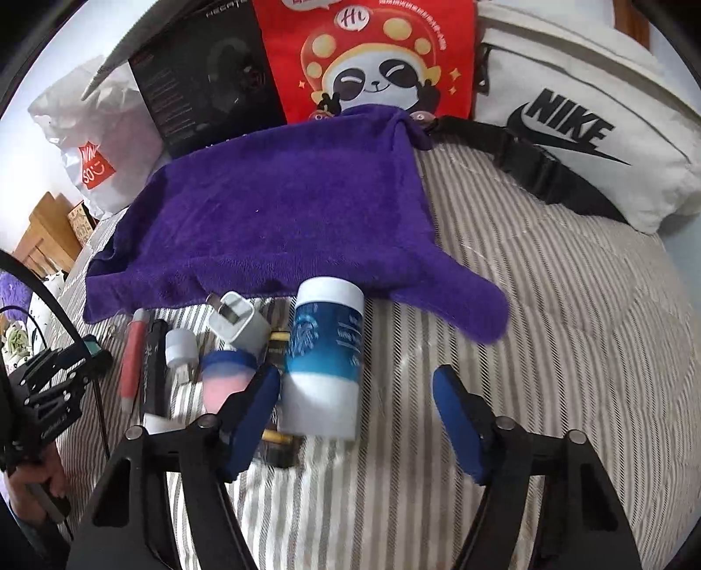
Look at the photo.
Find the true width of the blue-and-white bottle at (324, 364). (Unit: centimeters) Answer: 3.6 cm
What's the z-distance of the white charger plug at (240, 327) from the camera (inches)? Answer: 5.2 in
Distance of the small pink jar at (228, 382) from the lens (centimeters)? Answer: 12.6 cm
